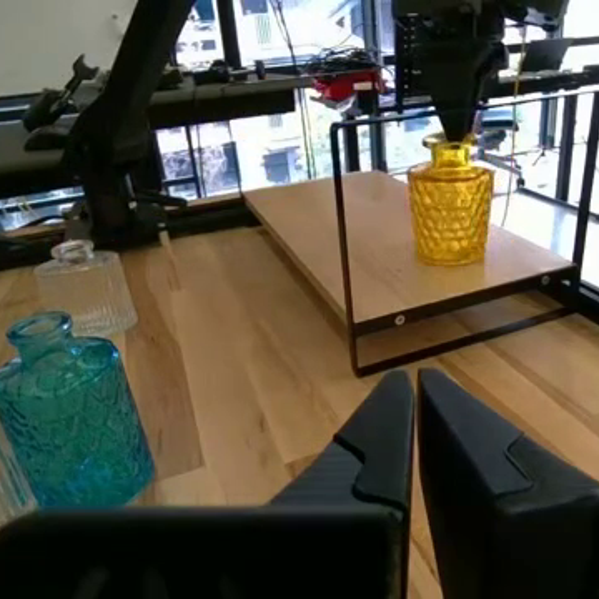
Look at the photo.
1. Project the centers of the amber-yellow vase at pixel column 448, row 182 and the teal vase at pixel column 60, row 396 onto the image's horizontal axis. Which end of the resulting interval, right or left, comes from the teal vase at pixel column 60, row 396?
left
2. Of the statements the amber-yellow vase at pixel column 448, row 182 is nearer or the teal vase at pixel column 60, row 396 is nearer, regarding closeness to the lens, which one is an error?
the amber-yellow vase is nearer
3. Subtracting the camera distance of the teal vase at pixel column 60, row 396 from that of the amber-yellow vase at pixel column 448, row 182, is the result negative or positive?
positive
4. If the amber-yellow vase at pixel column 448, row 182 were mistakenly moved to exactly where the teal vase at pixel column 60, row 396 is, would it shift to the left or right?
left
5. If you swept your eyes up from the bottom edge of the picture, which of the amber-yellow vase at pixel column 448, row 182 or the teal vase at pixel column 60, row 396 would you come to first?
the teal vase
